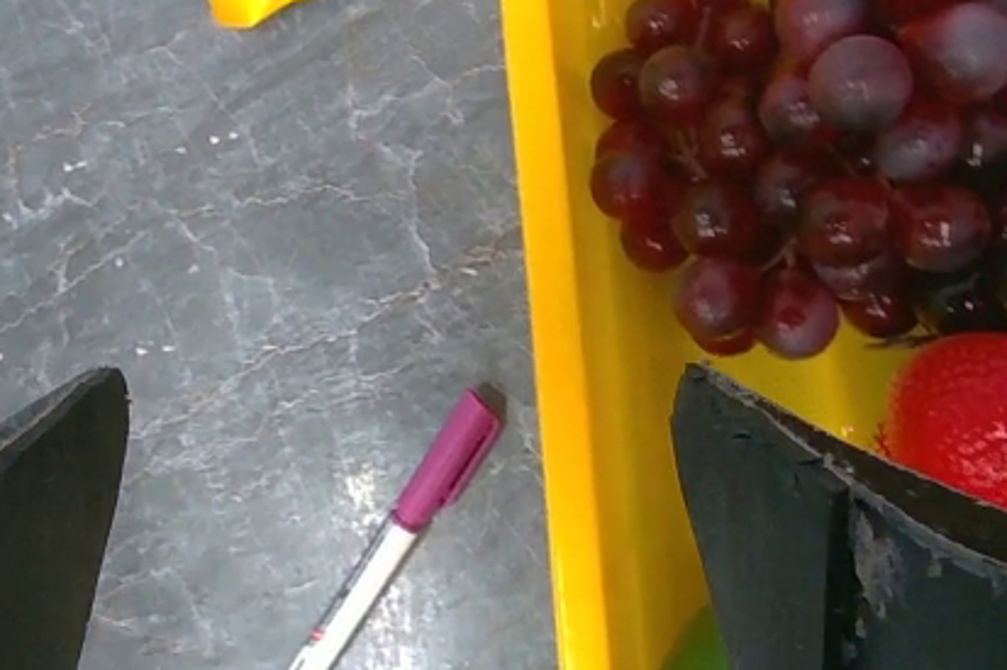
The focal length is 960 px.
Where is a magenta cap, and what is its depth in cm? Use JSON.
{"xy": [474, 427], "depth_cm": 28.2}
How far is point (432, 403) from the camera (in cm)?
29.7
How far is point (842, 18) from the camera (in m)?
0.206
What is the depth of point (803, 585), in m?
0.103
